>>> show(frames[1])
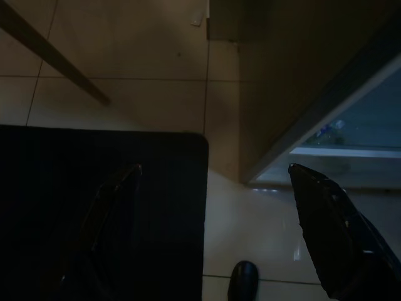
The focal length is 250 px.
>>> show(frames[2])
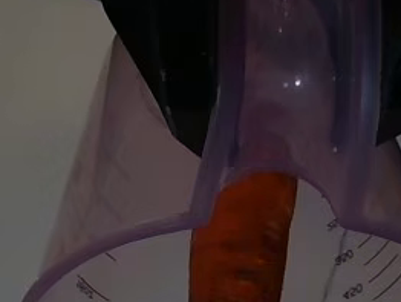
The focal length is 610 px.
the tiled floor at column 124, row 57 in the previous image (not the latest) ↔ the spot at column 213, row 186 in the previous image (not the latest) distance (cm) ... 53.4
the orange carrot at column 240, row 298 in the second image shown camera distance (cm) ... 10.6
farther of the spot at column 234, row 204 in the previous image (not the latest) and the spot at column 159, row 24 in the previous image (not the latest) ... spot at column 159, row 24 in the previous image (not the latest)
